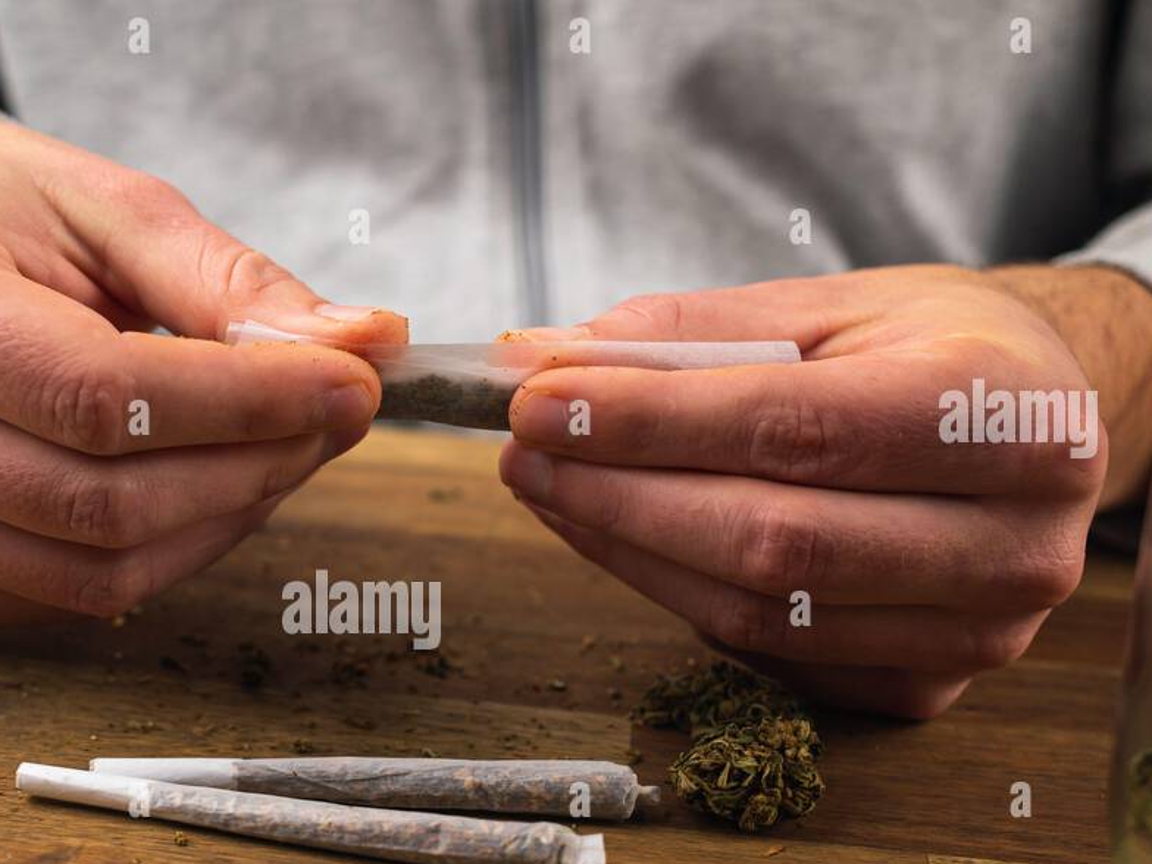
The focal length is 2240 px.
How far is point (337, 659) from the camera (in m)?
0.46
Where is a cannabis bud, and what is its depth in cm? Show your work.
Location: (738, 744)
Edges: (661, 675), (808, 810)
Size in pixels = √((808 - 661)² + (810 - 675)²) = 200 px
Physical size ≈ 3.6 cm
Depth = focal length × physical size / size in pixels = 2240 × 3.6 / 200 = 40.3 cm
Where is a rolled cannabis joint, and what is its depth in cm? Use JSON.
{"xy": [343, 826], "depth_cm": 38.6}
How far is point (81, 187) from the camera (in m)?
0.44
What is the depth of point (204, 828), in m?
0.39
